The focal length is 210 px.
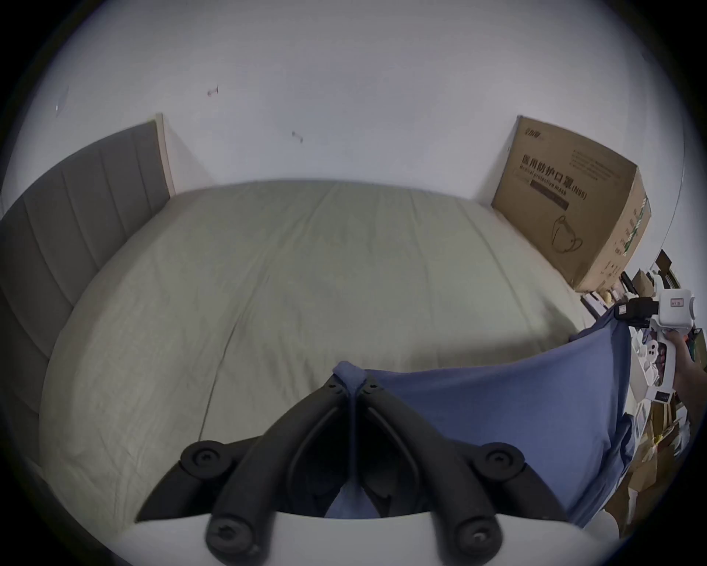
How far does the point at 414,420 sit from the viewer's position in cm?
6.5

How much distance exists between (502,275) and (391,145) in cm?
61.0

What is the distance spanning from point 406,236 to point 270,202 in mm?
397

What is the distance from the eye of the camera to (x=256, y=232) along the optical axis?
1.407 ft

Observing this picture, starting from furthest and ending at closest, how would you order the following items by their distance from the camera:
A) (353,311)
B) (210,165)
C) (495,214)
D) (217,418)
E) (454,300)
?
(495,214) → (210,165) → (454,300) → (353,311) → (217,418)

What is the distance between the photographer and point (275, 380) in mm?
214

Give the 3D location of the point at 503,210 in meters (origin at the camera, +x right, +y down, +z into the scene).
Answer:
(0.705, -0.347, 0.780)

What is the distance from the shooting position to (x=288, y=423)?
0.207 feet

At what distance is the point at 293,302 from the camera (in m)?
0.30

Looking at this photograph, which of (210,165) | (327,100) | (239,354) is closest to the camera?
(239,354)

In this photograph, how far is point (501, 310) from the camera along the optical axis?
32.8 centimetres

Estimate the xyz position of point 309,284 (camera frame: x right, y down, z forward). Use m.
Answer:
(-0.070, 0.001, 0.329)

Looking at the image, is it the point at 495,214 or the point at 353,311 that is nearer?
the point at 353,311

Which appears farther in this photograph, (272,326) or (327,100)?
(327,100)

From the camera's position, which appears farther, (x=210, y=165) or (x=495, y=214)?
(x=495, y=214)

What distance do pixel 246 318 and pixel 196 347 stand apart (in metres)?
0.09

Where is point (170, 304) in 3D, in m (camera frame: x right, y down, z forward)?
(-0.307, 0.034, 0.261)

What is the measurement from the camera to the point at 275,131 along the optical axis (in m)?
0.60

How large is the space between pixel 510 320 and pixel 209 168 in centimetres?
108.6

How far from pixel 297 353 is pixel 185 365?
156 millimetres

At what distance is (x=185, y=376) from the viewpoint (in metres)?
0.19

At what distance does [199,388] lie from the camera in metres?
0.18

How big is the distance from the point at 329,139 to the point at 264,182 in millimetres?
292
